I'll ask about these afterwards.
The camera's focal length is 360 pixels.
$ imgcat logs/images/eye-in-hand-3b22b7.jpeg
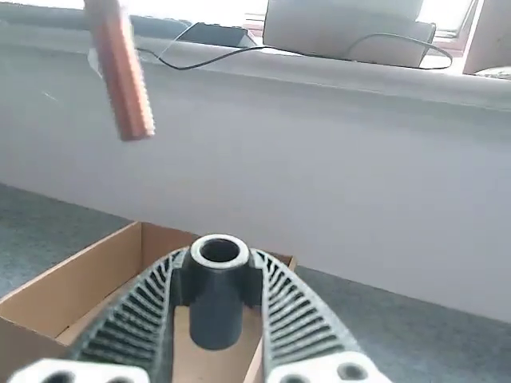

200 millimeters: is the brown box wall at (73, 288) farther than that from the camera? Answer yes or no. Yes
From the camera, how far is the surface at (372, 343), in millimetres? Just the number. 361
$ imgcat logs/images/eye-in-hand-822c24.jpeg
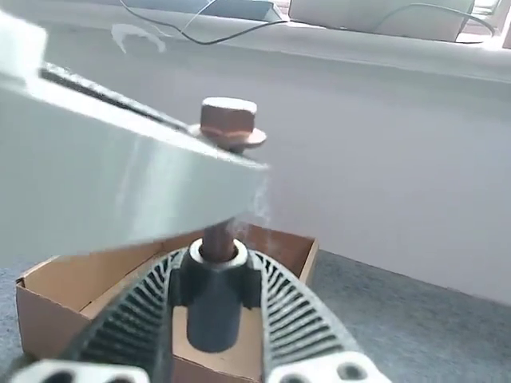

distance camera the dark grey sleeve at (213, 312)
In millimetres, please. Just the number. 113
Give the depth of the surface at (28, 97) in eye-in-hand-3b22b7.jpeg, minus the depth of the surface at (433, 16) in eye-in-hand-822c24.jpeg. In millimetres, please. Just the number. 257
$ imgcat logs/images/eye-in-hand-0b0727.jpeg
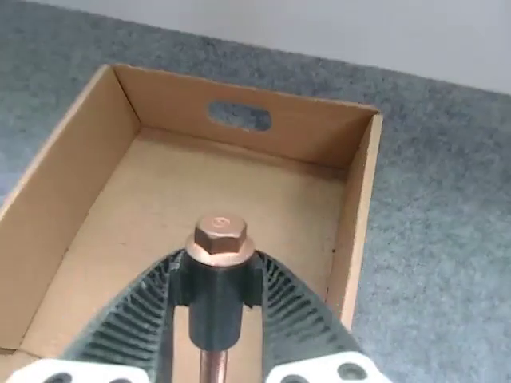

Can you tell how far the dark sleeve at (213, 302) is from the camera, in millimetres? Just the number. 111
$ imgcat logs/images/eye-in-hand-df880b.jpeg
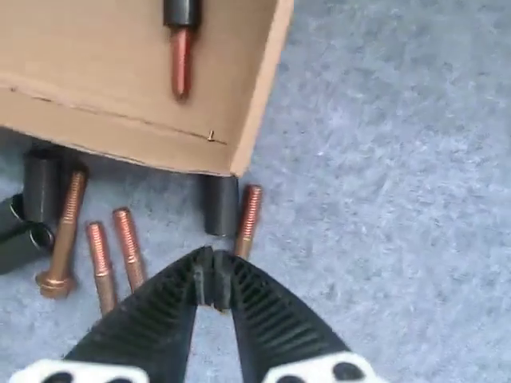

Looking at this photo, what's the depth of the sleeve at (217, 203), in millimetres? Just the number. 194
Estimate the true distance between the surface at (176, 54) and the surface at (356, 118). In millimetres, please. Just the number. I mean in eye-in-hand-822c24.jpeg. 240
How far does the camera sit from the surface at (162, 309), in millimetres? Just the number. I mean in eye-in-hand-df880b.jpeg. 95
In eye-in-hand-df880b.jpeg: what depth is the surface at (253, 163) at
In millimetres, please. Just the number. 203
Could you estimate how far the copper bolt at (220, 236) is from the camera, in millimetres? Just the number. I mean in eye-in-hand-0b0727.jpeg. 106
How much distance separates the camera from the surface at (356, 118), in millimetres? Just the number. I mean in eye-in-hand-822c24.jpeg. 413
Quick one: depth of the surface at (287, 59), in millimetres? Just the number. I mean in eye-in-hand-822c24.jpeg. 416
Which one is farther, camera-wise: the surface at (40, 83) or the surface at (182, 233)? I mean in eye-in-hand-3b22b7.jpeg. surface at (40, 83)
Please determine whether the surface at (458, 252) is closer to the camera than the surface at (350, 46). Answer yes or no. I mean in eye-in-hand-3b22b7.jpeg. No
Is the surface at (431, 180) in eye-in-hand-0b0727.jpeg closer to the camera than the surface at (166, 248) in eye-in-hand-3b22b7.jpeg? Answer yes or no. Yes
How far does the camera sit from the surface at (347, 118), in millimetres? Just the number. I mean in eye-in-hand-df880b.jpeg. 195
